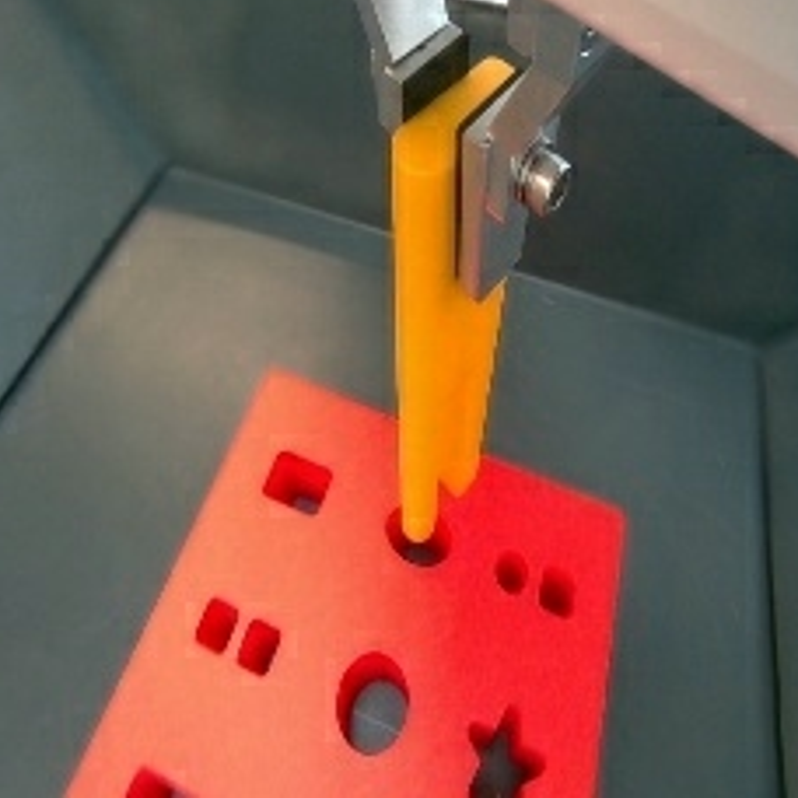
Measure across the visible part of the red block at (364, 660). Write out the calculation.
Actual size ≈ 22.8 cm
Edge pixels: (168, 581), (596, 754)
Size in pixels = sqrt((596 - 168)^2 + (754 - 581)^2) = 462 px
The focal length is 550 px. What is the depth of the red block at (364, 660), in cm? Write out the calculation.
Depth = focal length * actual size / size in pixels = 550 * 22.8 / 462 = 27.1 cm
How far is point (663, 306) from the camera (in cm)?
43.4
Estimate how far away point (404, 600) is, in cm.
28.9
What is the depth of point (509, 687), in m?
0.270
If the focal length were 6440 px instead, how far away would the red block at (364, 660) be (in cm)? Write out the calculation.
Depth = focal length * actual size / size in pixels = 6440 * 22.8 / 462 = 317.8 cm
